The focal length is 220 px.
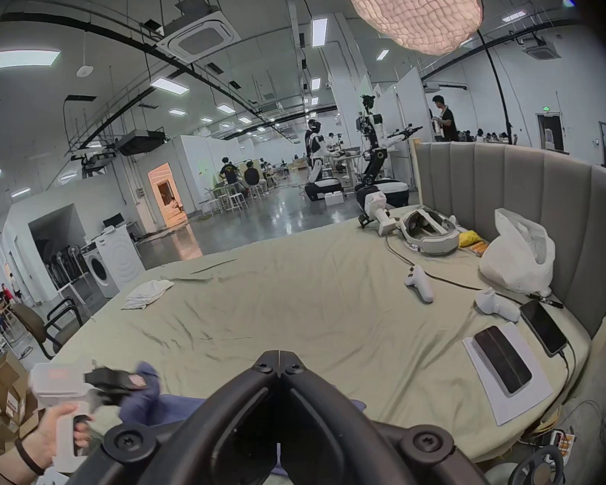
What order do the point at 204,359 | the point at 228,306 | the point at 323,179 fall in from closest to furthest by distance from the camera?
the point at 204,359
the point at 228,306
the point at 323,179

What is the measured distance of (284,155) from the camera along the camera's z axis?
7204 millimetres

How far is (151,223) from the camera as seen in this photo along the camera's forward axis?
6652mm

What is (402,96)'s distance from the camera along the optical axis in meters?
2.623

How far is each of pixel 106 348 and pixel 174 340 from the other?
14.78 inches

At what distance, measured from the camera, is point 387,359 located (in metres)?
0.378

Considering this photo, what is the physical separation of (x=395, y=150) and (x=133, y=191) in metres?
8.051

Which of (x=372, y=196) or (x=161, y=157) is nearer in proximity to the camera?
(x=372, y=196)

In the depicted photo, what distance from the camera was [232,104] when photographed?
6520 mm

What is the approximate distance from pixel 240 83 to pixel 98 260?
7.751m

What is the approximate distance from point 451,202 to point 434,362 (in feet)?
2.530

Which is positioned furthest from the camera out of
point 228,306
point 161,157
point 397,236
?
point 161,157

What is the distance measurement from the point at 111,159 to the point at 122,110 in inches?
118.85

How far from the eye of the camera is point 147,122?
5487mm

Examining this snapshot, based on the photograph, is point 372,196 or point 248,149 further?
point 248,149

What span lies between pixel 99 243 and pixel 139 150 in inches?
227.64

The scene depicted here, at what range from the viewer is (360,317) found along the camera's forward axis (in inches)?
20.08

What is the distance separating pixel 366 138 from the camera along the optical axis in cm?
259.8

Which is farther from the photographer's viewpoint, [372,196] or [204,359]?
[372,196]

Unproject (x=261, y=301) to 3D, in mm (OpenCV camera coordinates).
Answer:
(-131, 188, 670)

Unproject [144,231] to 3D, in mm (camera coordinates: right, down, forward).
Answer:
(-5699, -497, 6436)

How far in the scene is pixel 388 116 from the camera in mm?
3420

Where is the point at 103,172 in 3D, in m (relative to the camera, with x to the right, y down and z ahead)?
(-7.138, -2.771, 5.342)
